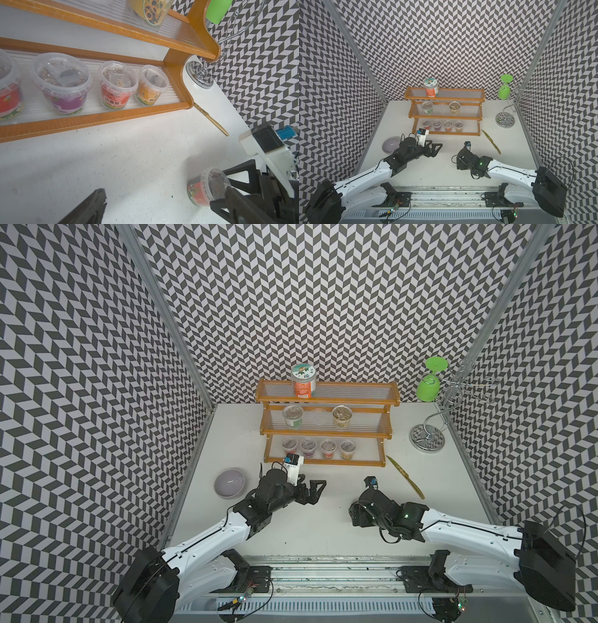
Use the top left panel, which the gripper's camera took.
> The surface at (251, 125) closer than 80 cm to the lens?
Yes
> Between the surface at (31, 45) and the surface at (96, 161), what's closest to the camera? Tell me briefly.
The surface at (96, 161) is nearer.
> Distance to the surface at (185, 182) exceeds distance to the container at (199, 189) by how much? Round it. Tell me briefly.
5 cm farther.
